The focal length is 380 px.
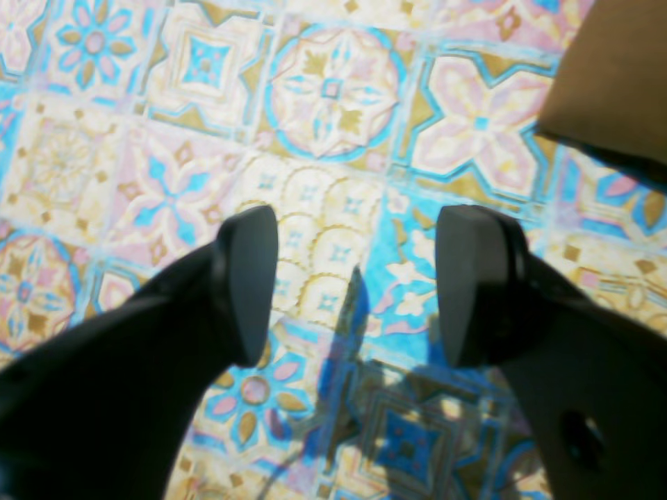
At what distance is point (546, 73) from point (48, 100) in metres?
0.33

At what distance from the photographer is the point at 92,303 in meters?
0.27

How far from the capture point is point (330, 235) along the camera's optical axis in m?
0.22

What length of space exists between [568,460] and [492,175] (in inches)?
6.27

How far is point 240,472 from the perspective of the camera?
225 mm

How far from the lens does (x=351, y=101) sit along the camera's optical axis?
0.734 ft

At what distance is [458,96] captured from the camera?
206 mm

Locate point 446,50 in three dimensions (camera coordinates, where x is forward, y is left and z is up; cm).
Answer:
(20.9, -6.4, 11.3)

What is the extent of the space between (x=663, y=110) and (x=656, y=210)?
0.157ft

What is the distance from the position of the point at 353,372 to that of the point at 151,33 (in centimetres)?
26.0

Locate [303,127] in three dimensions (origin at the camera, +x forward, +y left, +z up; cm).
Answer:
(23.1, 1.7, 7.4)

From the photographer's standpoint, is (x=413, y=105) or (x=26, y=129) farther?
(x=26, y=129)

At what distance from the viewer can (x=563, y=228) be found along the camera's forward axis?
0.607 feet

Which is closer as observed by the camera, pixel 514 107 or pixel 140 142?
pixel 514 107

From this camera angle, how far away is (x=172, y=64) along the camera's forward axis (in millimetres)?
261

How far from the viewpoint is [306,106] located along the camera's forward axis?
0.23 m

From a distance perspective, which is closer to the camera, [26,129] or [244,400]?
[244,400]

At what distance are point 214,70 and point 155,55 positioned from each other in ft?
0.15

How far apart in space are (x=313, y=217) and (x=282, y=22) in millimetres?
126

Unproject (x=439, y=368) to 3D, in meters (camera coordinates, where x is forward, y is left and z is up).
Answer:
(0.197, -0.057, -0.064)

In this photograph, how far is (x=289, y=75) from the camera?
236 millimetres
